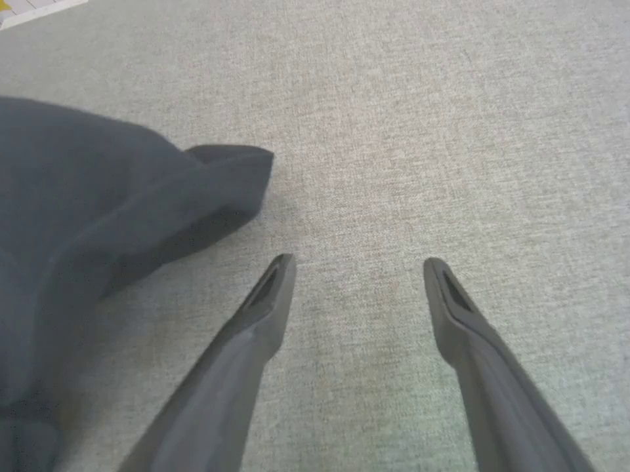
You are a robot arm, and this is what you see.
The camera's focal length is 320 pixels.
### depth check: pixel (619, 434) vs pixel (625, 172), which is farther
pixel (625, 172)

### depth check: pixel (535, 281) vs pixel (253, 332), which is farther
pixel (535, 281)

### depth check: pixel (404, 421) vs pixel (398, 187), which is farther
pixel (398, 187)

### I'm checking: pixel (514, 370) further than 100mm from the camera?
no

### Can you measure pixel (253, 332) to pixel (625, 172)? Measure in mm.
159mm

